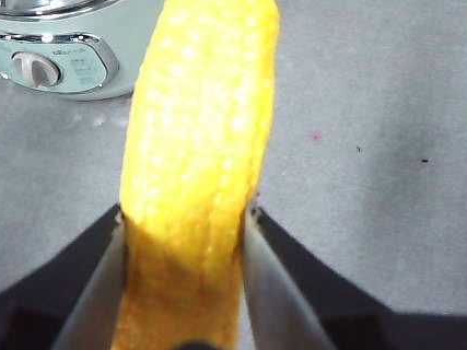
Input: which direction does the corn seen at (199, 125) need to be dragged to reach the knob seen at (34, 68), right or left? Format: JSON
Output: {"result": "left"}
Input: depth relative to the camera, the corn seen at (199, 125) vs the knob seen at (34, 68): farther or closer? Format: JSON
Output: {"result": "closer"}
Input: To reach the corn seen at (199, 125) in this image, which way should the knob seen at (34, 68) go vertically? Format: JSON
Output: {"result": "down"}
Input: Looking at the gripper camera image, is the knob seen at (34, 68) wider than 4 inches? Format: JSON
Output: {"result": false}
